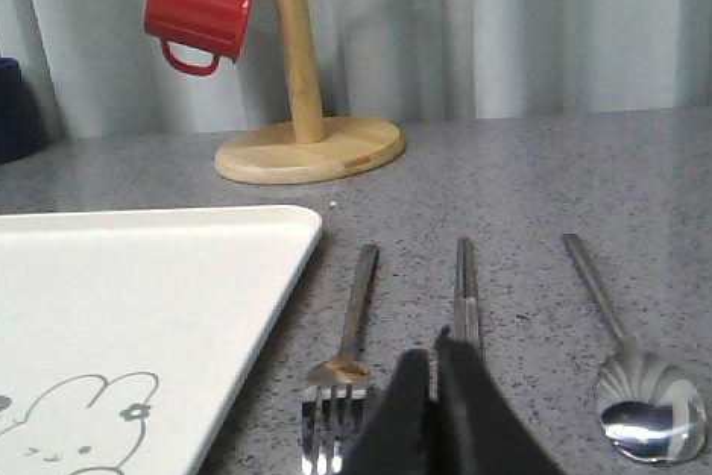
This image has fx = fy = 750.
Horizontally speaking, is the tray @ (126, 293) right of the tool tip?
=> Nope.
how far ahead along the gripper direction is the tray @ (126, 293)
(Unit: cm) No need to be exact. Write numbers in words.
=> Twenty-five centimetres.
